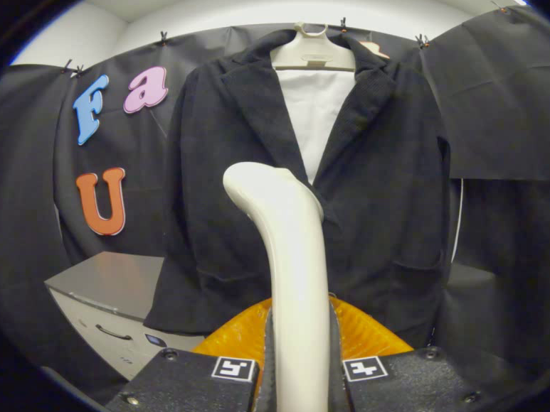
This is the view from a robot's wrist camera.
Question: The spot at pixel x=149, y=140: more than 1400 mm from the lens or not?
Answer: no

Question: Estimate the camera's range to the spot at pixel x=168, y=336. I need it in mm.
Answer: 295

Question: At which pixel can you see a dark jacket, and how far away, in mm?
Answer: x=383, y=190, 255 mm

